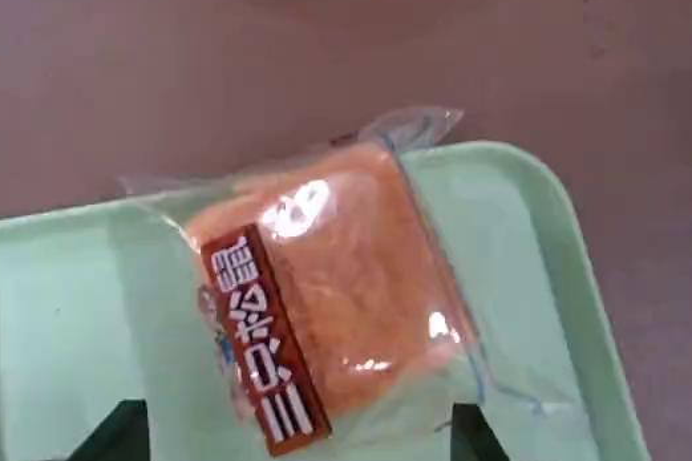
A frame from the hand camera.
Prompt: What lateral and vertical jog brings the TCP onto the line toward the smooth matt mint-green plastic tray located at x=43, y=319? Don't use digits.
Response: left ten centimetres / up two centimetres

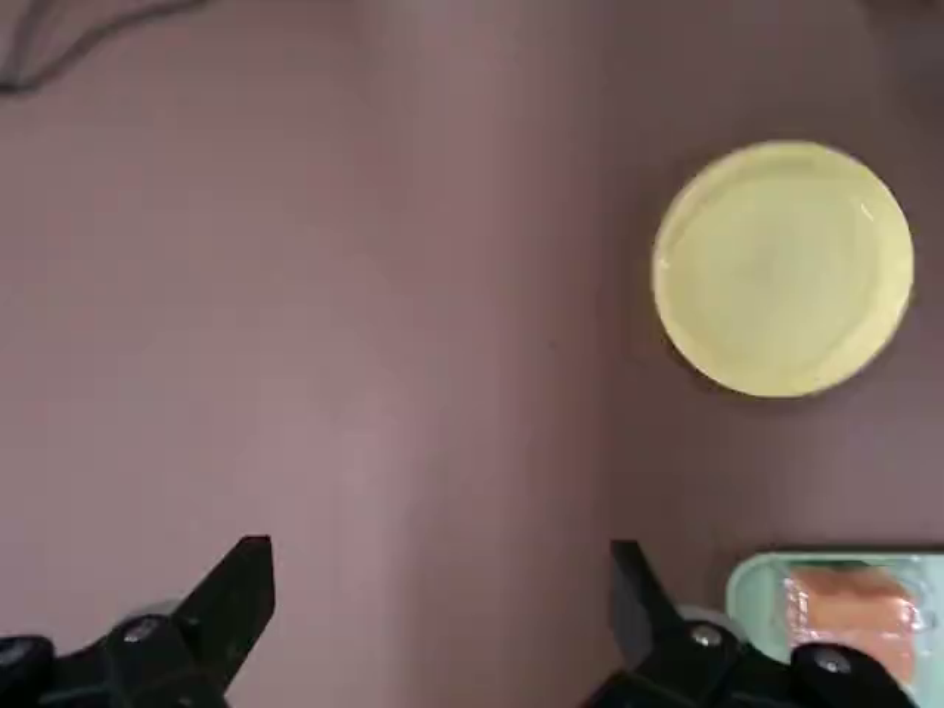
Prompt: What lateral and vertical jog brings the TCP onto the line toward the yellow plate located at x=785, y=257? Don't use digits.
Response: right twenty-four centimetres / up nine centimetres

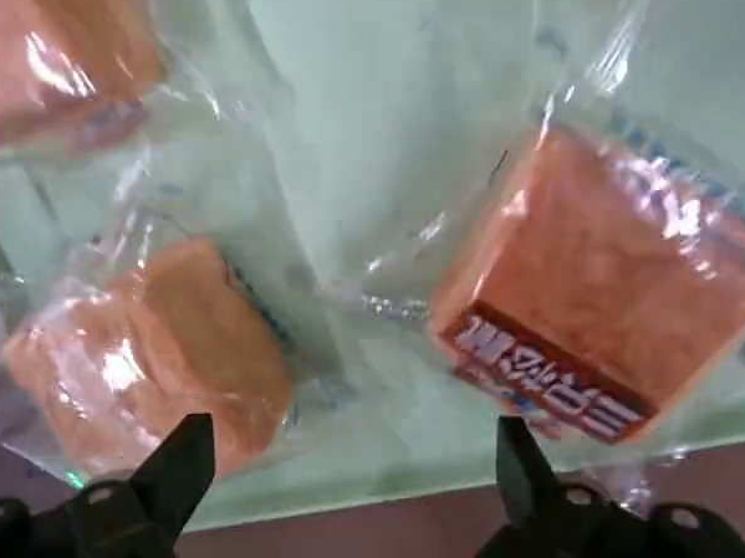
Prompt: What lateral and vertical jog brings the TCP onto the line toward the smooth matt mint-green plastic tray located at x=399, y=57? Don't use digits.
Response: right one centimetre / up twelve centimetres

